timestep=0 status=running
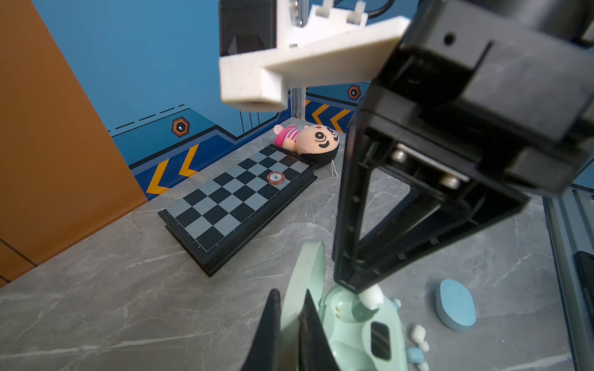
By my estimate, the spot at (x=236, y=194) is 432 millimetres from the camera.
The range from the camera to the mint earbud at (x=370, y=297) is 111 millimetres.
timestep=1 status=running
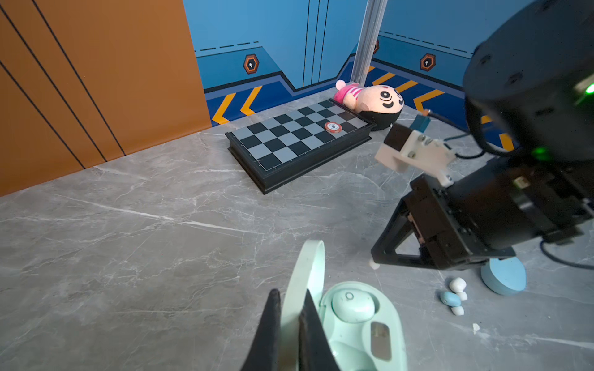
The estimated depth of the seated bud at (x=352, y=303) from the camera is 109 millimetres.
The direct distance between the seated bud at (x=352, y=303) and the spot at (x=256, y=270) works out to 203 millimetres.
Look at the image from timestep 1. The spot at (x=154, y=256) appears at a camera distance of 295 millimetres.
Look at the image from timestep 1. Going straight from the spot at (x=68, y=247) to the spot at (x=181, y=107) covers 317 millimetres.
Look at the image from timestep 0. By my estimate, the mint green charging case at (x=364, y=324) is 103 millimetres from the camera.
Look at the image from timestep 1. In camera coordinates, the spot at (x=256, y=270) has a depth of 288 millimetres.
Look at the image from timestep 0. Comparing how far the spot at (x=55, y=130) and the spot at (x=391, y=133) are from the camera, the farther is the spot at (x=55, y=130).
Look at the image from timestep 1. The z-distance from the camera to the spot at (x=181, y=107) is 485 millimetres.
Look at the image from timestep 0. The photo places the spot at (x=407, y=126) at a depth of 71 millimetres.
